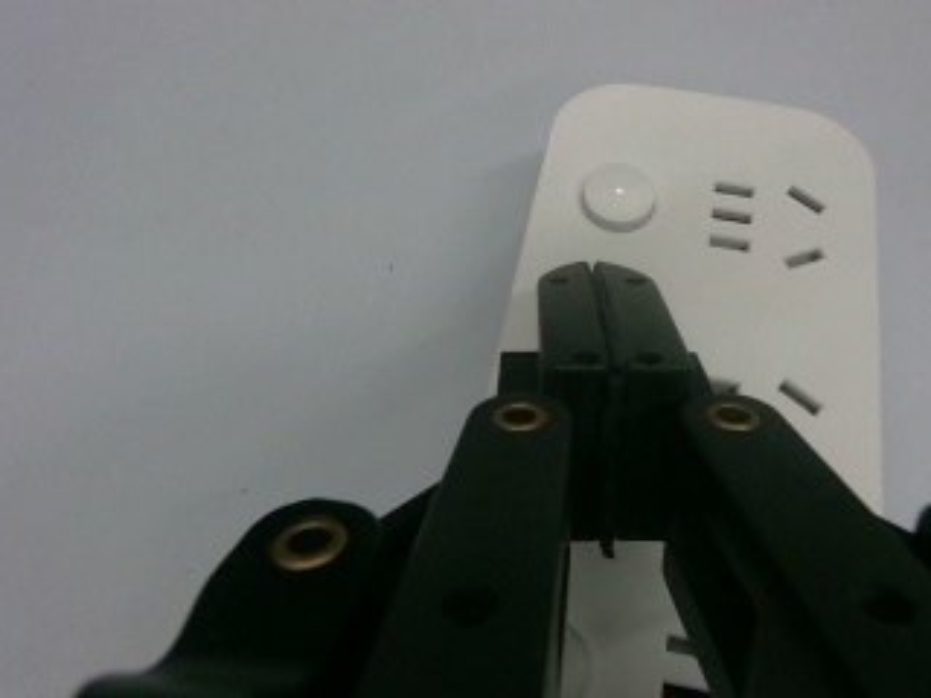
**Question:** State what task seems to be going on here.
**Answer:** pressing a power strip's switch, possibly

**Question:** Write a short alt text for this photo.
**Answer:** A black robotic gripper with closed jaws hovers over a white power strip on a pale surface.

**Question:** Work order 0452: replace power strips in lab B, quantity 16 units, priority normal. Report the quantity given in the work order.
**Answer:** The work order gives a quantity of 16 units.

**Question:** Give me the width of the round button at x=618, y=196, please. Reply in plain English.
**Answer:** Side to side, the width of the round button at x=618, y=196 is about 0.6 in.

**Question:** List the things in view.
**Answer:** black gripper, white power strip, pale surface

